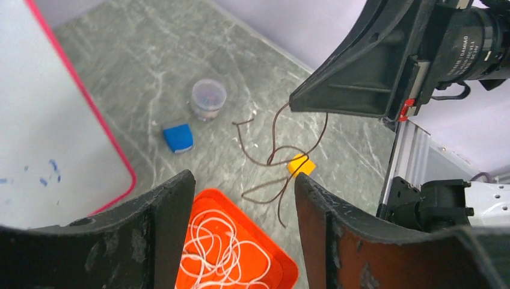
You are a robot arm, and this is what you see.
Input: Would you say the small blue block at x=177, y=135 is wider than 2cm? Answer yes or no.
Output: yes
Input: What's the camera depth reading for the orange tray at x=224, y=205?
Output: roughly 40.3cm
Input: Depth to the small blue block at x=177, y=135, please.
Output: roughly 43.3cm
